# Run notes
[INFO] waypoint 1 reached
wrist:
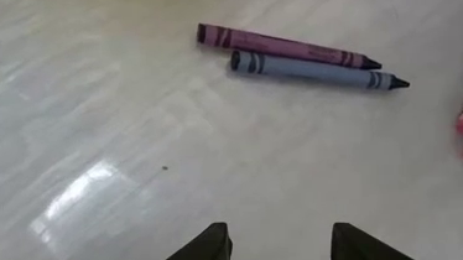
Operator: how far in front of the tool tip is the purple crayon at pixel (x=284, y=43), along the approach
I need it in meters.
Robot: 0.096 m.
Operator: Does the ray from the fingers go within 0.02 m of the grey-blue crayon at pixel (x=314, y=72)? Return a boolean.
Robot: False
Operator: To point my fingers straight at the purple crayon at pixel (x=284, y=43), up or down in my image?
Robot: Up.
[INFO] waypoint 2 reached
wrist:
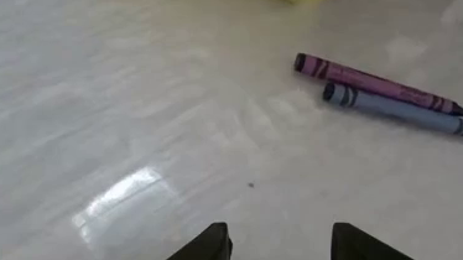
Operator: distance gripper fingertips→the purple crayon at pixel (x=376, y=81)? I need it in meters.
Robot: 0.112 m.
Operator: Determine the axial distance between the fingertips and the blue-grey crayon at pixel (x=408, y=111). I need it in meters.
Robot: 0.090 m.
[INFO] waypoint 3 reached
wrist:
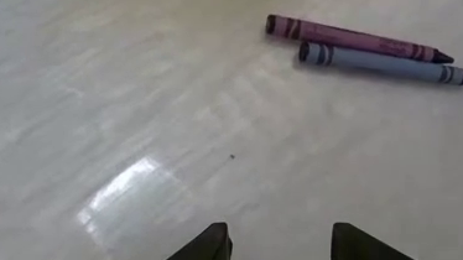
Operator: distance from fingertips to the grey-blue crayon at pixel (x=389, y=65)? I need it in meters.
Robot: 0.113 m.
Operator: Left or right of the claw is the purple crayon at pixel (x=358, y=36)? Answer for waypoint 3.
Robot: Right.
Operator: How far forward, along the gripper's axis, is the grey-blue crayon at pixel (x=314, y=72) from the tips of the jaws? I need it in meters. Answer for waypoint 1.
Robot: 0.094 m.
